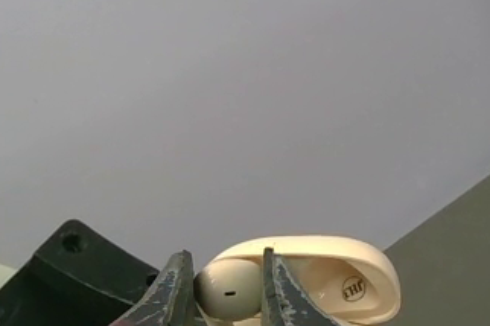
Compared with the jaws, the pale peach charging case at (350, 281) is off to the right.
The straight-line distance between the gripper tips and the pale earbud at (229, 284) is 0.4 cm.
